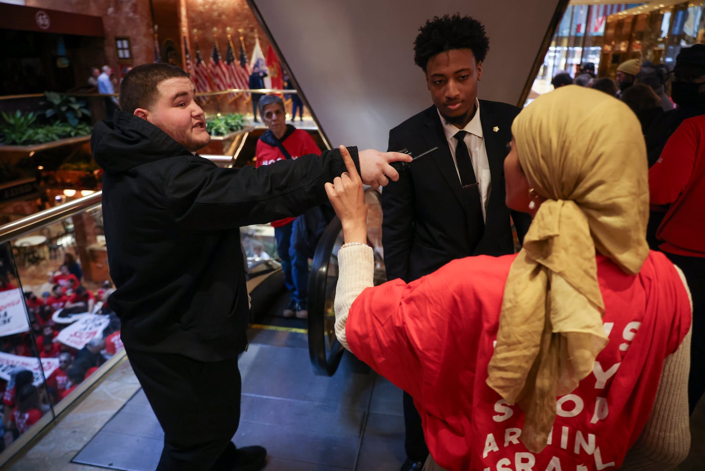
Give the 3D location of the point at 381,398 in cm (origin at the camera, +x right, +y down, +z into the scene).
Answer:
(17, 95, 268)

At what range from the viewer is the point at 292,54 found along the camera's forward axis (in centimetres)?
299

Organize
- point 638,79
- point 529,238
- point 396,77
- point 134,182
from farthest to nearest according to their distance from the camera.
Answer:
point 638,79 → point 396,77 → point 134,182 → point 529,238

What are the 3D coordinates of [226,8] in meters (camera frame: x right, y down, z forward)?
(-3.68, -6.62, 13.47)

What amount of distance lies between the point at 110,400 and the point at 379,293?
2324 millimetres

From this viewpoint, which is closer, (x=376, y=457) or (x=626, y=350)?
(x=626, y=350)

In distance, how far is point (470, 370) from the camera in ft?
3.31

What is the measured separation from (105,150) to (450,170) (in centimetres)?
118

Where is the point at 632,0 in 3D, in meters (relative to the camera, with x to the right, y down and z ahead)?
(3.49, -2.93, 5.77)

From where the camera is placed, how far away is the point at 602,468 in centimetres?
104

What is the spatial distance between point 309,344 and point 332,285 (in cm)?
73

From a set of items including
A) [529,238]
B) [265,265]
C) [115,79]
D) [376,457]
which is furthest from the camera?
[115,79]

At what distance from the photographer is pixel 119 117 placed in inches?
57.3

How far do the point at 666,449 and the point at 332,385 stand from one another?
1958 millimetres

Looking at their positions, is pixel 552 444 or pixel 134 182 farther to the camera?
pixel 134 182

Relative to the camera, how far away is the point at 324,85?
3176 mm

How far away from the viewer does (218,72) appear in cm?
1419

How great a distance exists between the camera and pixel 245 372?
291 cm

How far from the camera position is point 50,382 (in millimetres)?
2525

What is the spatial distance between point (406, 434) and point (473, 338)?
4.18 ft

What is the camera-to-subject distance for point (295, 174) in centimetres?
138

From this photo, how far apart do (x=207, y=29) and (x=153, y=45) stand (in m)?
2.21

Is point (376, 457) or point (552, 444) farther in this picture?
point (376, 457)
